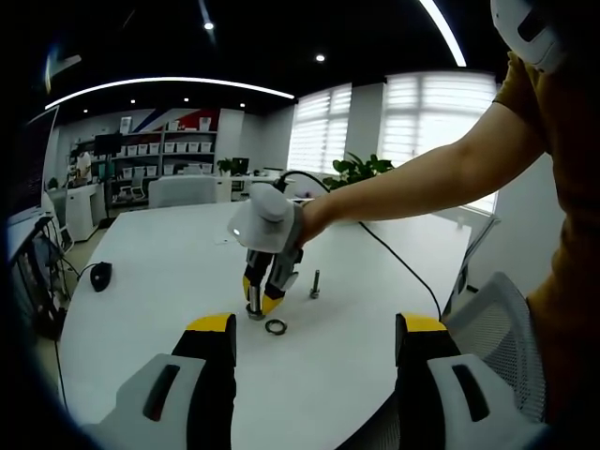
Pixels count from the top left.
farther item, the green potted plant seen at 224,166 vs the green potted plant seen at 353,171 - the green potted plant seen at 224,166
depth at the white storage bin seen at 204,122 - 429.4 centimetres
